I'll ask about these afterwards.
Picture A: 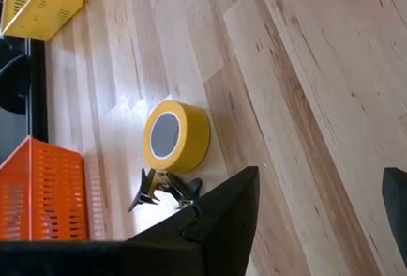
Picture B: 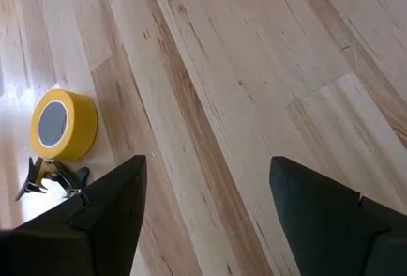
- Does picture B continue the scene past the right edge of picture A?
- Yes
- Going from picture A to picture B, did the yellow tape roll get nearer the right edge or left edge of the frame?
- Left edge
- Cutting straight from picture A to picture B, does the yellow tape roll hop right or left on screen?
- Left
